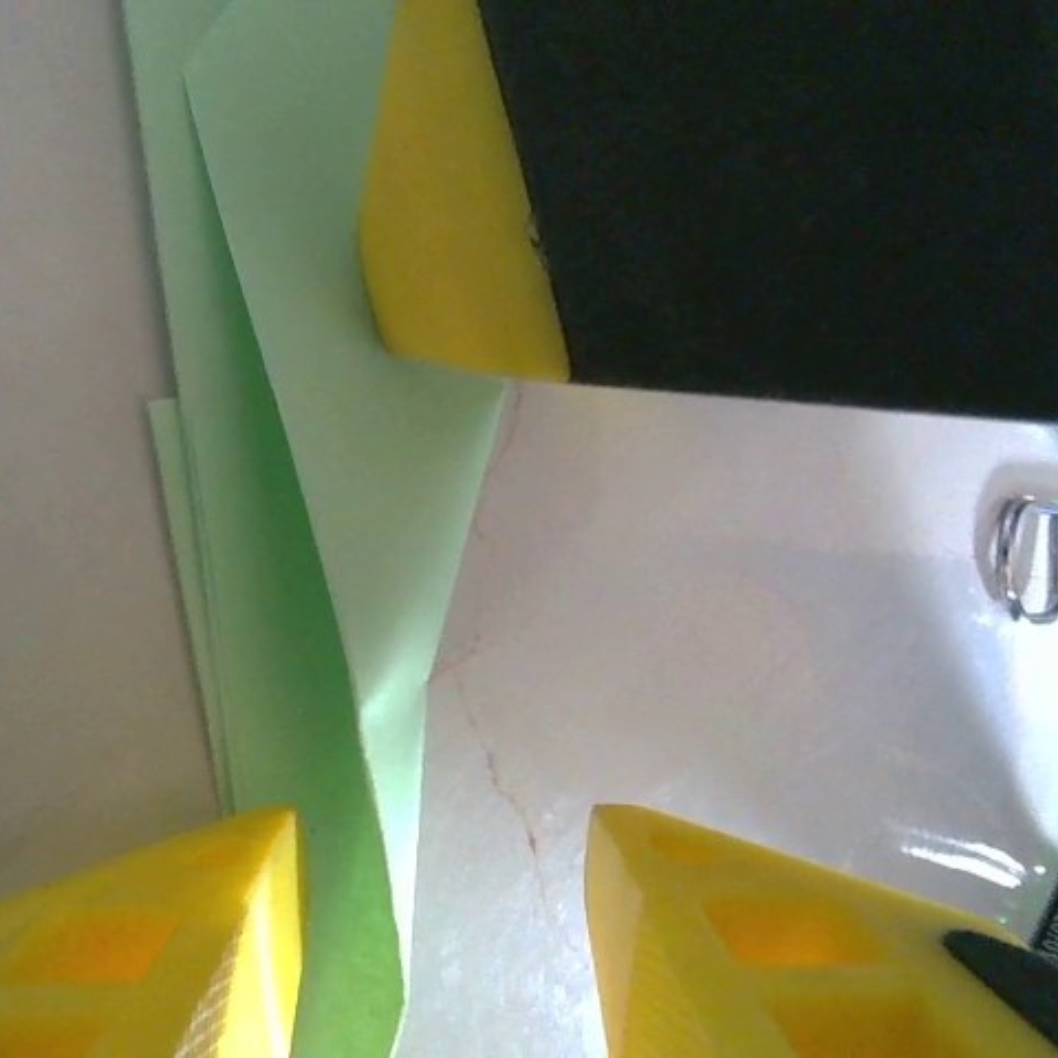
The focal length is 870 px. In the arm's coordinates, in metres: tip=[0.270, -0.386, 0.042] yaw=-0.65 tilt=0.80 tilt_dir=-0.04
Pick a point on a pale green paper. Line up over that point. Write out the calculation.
Pale green paper: at (389, 435)
Spot straight below the gripper: (328, 796)
Gap right in the image ≈ 0.008 m
Gap up in the image ≈ 0.047 m
Image right, in the arm's axes = (cos(yaw), sin(yaw)) = (cos(-0.65), sin(-0.65)) = (0.796, -0.605)
Image up, in the arm's axes = (-sin(yaw), cos(yaw)) = (0.605, 0.796)
Move = gap right × image right + gap up × image up = 0.008 × (0.796, -0.605) + 0.047 × (0.605, 0.796) = (0.035, 0.033) m
Goal = tip + move = (0.270, -0.386) + (0.035, 0.033) = (0.305, -0.353) m
Distance to move = √(0.035² + 0.033²) = 0.048 m
Lined up before the move (within 0.02 m)? 0.048 ≥ 0.02, so no
